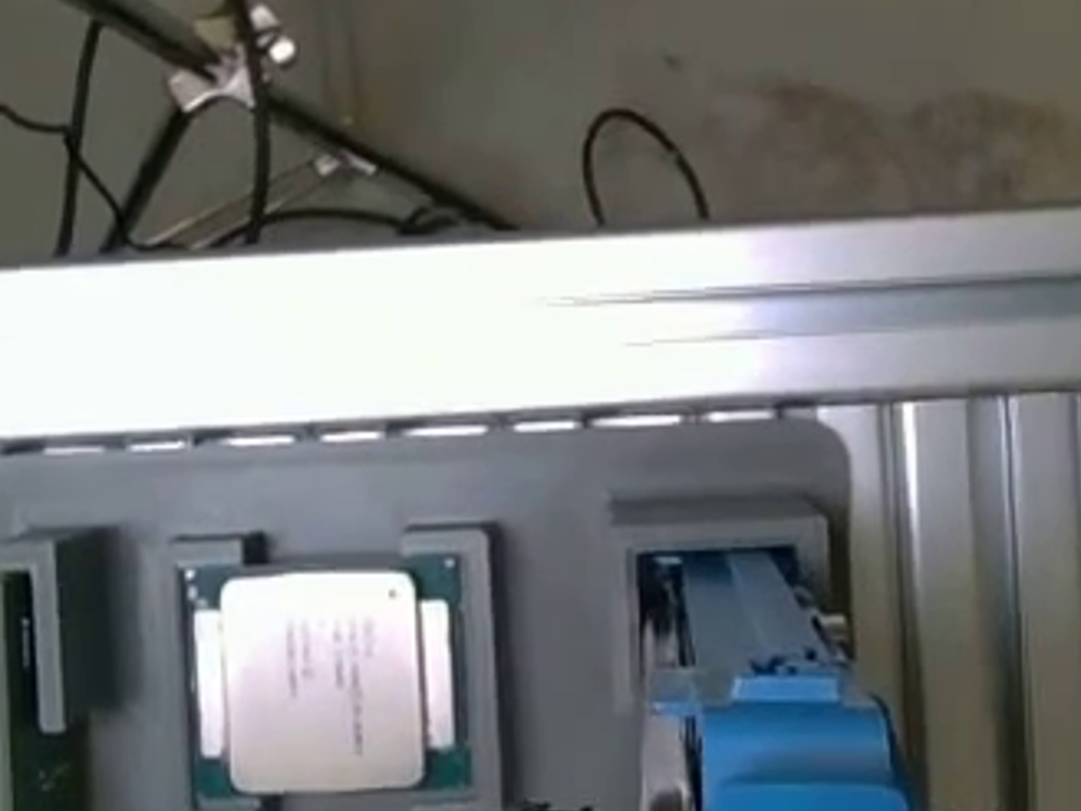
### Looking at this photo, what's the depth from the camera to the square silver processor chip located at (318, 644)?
244 mm.

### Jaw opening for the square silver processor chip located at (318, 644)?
38 mm.

